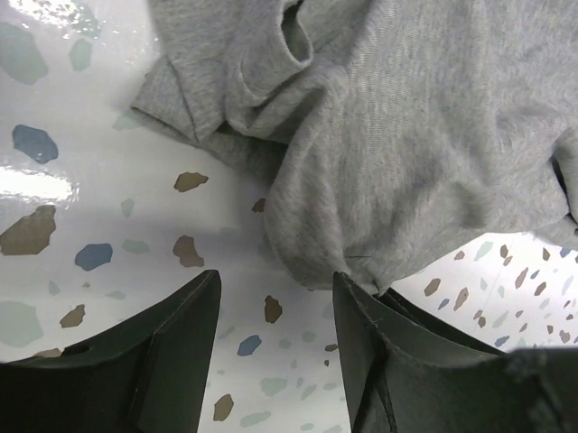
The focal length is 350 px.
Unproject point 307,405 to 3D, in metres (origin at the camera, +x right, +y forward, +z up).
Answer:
(0.009, 0.245, -0.131)

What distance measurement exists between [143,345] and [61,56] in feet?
0.378

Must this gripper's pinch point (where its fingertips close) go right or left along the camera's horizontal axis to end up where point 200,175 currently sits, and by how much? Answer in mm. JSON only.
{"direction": "left", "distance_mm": 36}

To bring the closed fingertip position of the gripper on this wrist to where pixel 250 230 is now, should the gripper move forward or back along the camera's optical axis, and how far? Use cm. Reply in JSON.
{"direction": "forward", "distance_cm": 3.4}

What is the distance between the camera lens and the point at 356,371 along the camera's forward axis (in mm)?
97

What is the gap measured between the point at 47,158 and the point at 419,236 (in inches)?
6.28

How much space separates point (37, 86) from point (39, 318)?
9.8 cm

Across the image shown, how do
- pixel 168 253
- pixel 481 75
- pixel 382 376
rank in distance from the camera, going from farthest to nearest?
pixel 168 253
pixel 481 75
pixel 382 376

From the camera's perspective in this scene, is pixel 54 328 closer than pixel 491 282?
Yes

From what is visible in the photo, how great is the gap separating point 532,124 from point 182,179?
0.179 m

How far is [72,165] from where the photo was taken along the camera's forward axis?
14.0 centimetres

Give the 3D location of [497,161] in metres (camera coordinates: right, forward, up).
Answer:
(0.091, 0.156, 0.026)

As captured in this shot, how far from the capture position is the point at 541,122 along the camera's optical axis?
0.183 meters

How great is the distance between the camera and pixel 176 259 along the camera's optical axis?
171 mm

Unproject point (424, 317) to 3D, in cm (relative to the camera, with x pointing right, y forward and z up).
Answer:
(6.1, 16.4, -4.6)

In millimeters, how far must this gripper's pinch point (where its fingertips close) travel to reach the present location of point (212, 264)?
46

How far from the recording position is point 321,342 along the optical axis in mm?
230

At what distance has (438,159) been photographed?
0.154 meters

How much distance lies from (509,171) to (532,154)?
18 millimetres

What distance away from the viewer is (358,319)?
3.71 inches

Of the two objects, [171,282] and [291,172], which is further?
[171,282]

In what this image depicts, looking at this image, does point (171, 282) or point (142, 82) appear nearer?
point (142, 82)

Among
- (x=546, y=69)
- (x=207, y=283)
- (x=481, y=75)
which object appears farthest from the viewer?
(x=546, y=69)

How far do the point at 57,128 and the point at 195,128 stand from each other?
52mm

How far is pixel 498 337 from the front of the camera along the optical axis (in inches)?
12.74

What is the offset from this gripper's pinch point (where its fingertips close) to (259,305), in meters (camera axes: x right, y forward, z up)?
(-0.012, 0.052, -0.024)

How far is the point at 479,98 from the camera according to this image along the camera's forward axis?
0.148m
